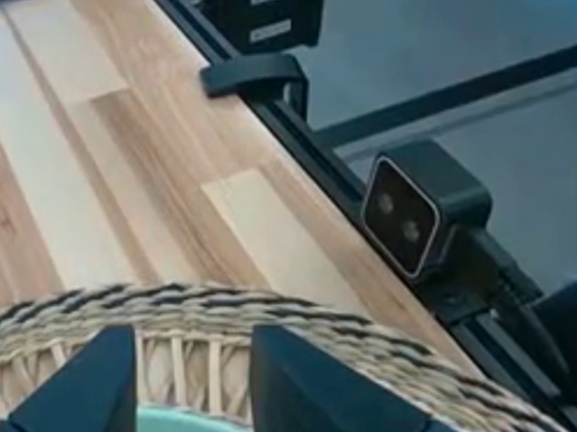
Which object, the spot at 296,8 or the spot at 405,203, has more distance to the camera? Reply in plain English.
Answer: I think the spot at 296,8.
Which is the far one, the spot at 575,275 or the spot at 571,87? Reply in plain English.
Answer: The spot at 571,87 sits farther back.
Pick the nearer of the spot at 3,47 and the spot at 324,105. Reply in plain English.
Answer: The spot at 3,47, I think.
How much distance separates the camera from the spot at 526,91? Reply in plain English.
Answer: Maybe 1.91 m.
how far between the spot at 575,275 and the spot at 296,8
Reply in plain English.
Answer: About 0.92 m apart.
